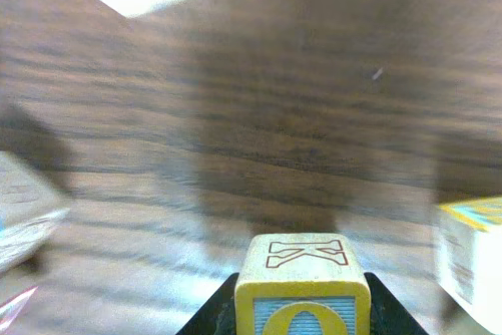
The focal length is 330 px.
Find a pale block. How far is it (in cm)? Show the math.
Pixel: (302, 292)
Endpoints: (234, 295), (370, 295)
Size in pixels = 370 - 234 = 136 px
True size ≈ 2.9 cm
Distance from the camera = focal length * true size / size in pixels = 330 * 2.9 / 136 = 7.0 cm
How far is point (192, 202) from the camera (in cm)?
11.5
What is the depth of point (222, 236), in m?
0.118
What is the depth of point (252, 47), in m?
0.107
